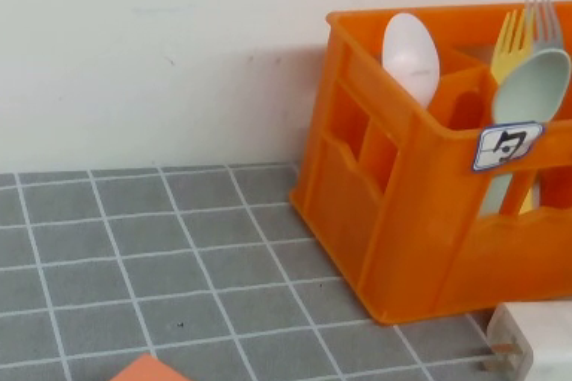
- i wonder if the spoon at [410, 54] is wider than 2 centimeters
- yes
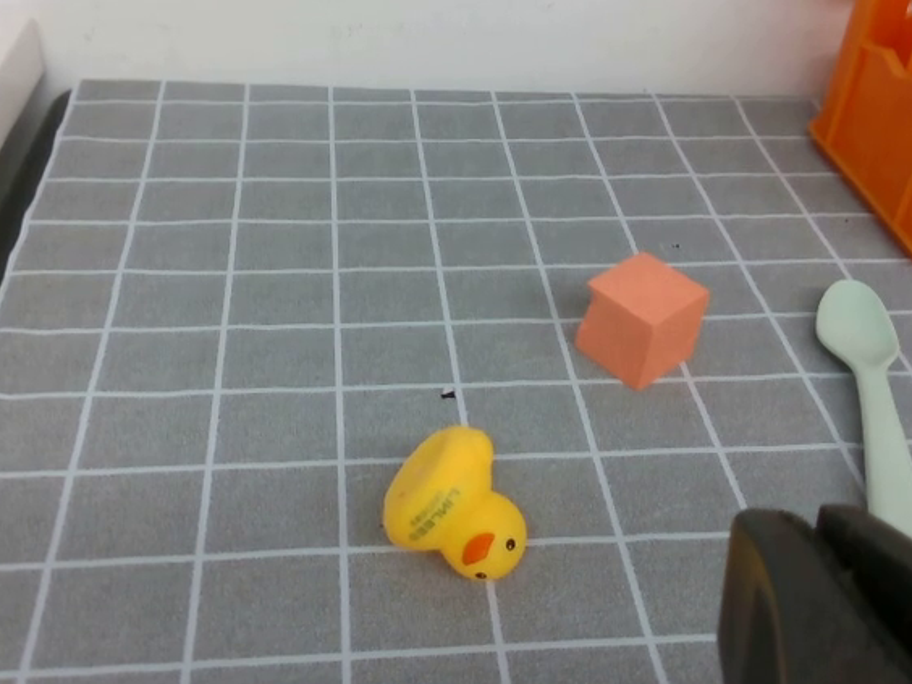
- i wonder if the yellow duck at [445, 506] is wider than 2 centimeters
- yes
